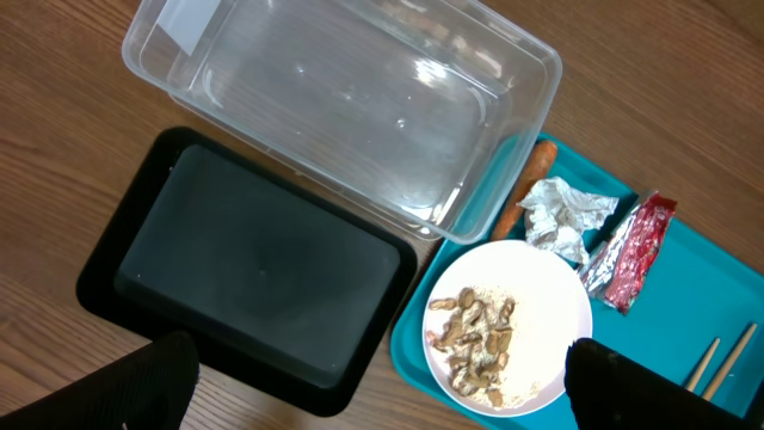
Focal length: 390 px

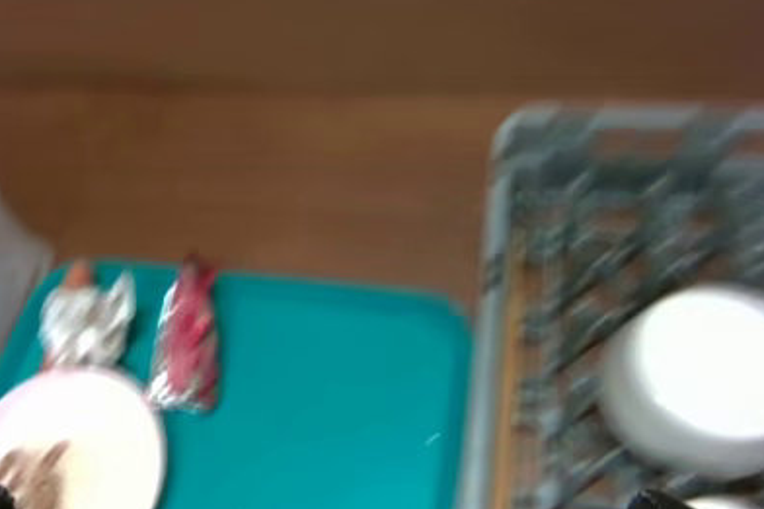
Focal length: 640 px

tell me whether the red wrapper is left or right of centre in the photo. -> left
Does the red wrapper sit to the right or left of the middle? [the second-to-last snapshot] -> right
